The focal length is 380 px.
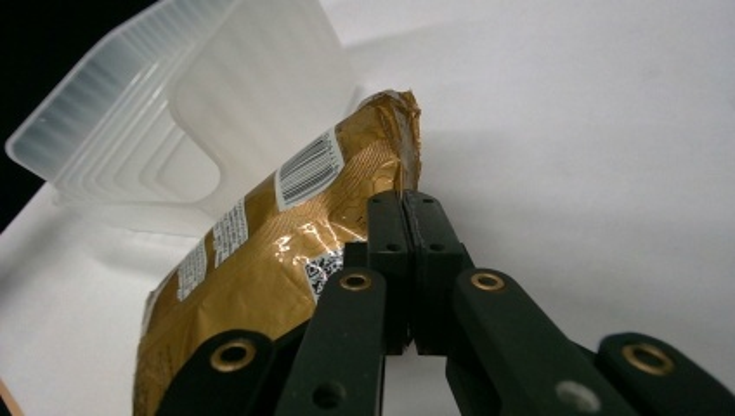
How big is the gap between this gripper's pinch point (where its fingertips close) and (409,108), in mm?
48

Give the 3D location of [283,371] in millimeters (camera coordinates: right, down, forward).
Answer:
(-13, 26, 61)

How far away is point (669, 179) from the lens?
12.5 centimetres

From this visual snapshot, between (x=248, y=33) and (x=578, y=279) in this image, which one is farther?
(x=248, y=33)

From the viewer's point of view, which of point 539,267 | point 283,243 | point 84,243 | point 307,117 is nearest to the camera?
point 283,243

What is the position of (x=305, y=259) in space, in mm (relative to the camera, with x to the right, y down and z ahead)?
(-17, 14, 104)

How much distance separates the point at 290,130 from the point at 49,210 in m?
0.419

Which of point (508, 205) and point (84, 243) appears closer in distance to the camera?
point (508, 205)

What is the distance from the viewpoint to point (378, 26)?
0.278 m

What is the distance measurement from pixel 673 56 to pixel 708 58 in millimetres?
11

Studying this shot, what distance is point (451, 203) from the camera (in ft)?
0.536

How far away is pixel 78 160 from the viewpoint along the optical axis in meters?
0.282

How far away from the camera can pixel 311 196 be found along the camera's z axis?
4.53 inches

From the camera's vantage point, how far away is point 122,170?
0.841 ft

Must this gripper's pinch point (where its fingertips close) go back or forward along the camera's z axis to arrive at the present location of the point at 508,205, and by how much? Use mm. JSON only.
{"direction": "forward", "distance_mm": 37}

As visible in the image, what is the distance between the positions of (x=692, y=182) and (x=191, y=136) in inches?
6.86

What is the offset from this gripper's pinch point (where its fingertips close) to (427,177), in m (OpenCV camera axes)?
(0.020, -0.023, 0.065)

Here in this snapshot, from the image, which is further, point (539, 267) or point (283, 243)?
point (539, 267)

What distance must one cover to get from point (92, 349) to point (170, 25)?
0.741ft

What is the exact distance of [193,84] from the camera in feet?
0.463

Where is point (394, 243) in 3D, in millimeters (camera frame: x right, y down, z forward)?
(6, 8, 83)

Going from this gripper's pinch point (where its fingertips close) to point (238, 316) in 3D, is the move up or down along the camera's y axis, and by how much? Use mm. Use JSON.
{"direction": "down", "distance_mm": 22}

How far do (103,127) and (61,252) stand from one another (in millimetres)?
146

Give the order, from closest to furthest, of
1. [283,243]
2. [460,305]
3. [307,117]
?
[460,305], [283,243], [307,117]

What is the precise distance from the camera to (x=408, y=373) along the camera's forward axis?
13.3cm

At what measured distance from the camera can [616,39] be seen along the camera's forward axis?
166 mm
